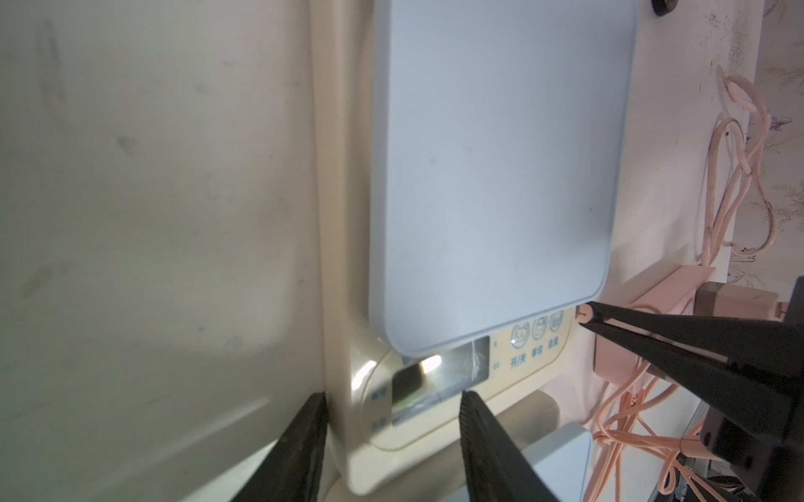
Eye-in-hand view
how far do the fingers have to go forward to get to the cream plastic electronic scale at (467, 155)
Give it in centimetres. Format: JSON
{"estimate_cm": 2.0}

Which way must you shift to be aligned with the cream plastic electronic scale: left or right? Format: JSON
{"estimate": "right"}

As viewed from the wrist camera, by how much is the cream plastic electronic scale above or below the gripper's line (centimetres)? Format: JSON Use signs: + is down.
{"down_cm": -7.4}

